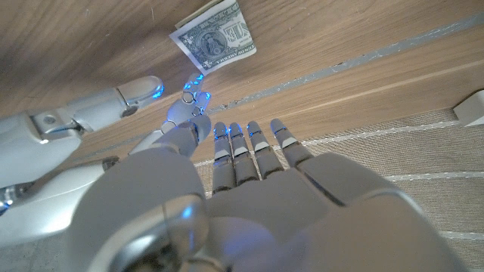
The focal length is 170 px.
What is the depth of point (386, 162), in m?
0.414
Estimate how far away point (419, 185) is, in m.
0.379
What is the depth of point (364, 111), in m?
0.373
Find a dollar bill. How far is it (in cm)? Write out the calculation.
Location: (212, 38)
Opposite edges: (185, 53), (245, 23)
Span in the image = sqrt((245 - 185)**2 + (53 - 23)**2) = 67 px
Physical span ~ 7.9 cm
Distance from the camera = focal length * physical span / span in the image = 170 * 7.9 / 67 = 20.0 cm
